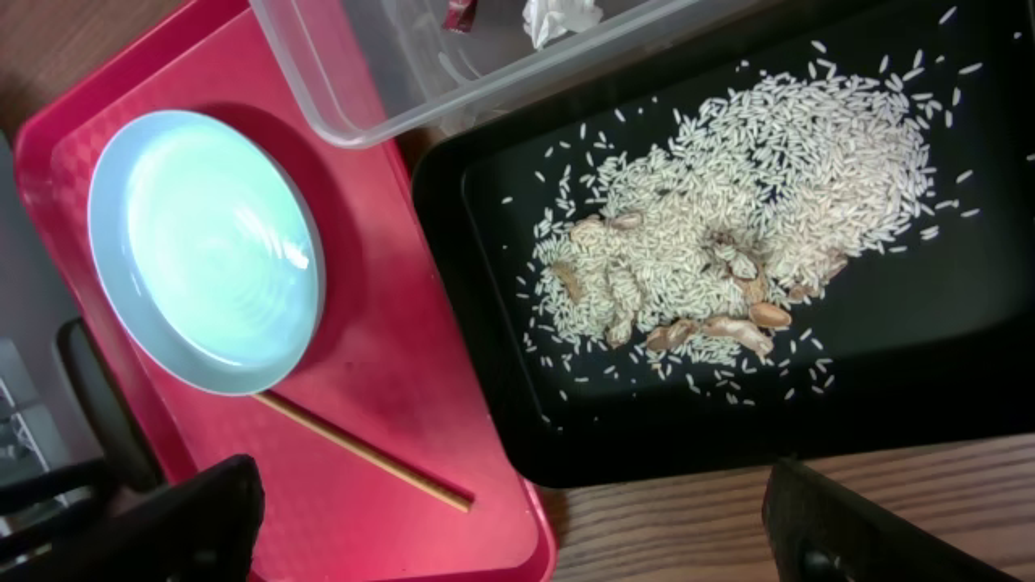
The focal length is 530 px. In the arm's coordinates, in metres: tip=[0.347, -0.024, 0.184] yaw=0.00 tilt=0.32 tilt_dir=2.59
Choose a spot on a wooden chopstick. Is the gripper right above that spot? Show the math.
Wooden chopstick: at (332, 434)
Where the gripper would land: (615, 266)
Offset right in the picture ≈ -0.185 m
Offset up in the picture ≈ -0.131 m
Picture right, in the arm's axes = (cos(yaw), sin(yaw)) = (cos(0.00), sin(0.00)) = (1.000, 0.000)
Picture up, in the arm's axes = (-sin(yaw), cos(yaw)) = (0.000, 1.000)
Move = offset right × picture right + offset up × picture up = -0.185 × (1.000, 0.000) + (-0.131) × (0.000, 1.000) = (-0.185, -0.131) m
New position = tip + move = (0.347, -0.024) + (-0.185, -0.131) = (0.162, -0.155) m
Length of the move = √((-0.185)² + (-0.131)²) = 0.227 m
Lined up (within 0.02 m)? 0.227 ≥ 0.02, so no
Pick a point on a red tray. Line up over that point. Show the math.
Red tray: at (353, 527)
Where the gripper would land: (615, 266)
Offset right in the picture ≈ -0.179 m
Offset up in the picture ≈ -0.210 m
Picture right, in the arm's axes = (cos(yaw), sin(yaw)) = (cos(0.00), sin(0.00)) = (1.000, 0.000)
Picture up, in the arm's axes = (-sin(yaw), cos(yaw)) = (0.000, 1.000)
Move = offset right × picture right + offset up × picture up = -0.179 × (1.000, 0.000) + (-0.210) × (0.000, 1.000) = (-0.179, -0.210) m
New position = tip + move = (0.347, -0.024) + (-0.179, -0.210) = (0.168, -0.234) m
Length of the move = √((-0.179)² + (-0.210)²) = 0.276 m
Lined up to begin with (within 0.02 m)? 0.276 ≥ 0.02, so no
